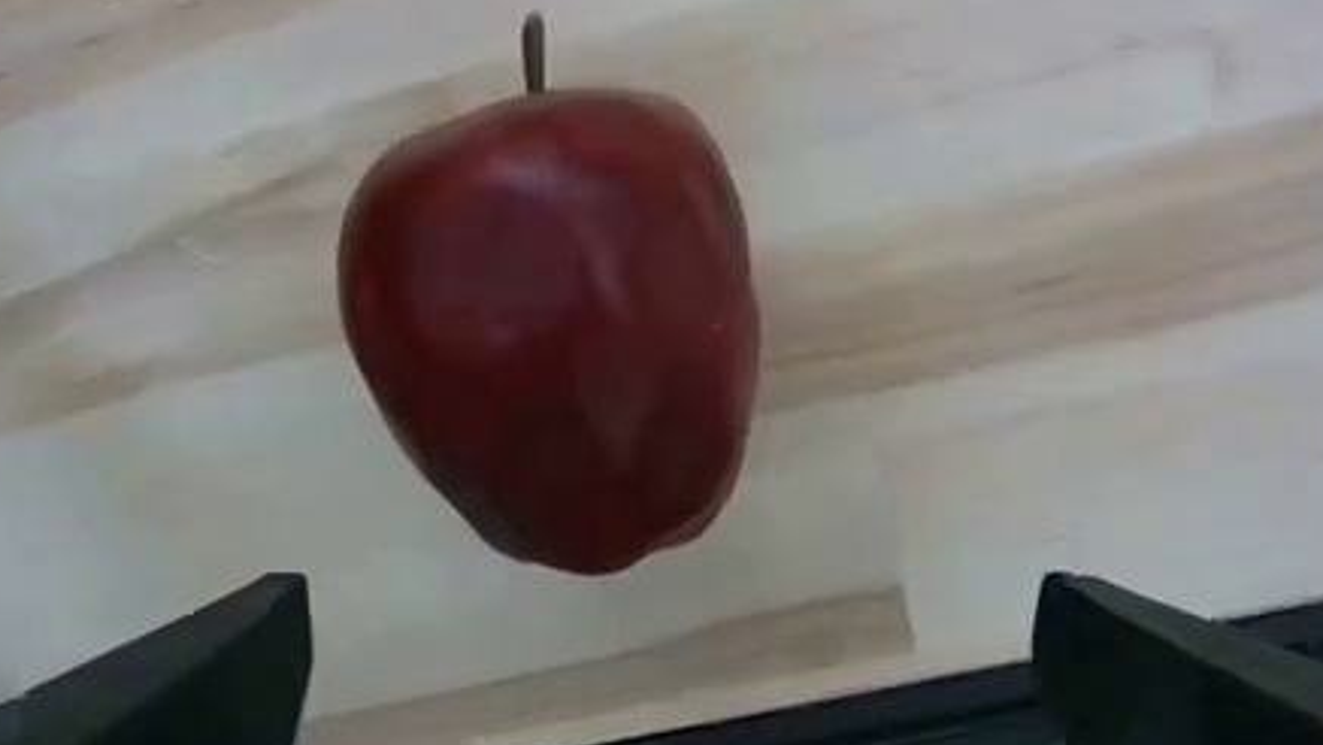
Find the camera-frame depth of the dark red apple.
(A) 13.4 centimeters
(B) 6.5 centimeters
A
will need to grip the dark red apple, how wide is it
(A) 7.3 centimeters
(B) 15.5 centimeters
A
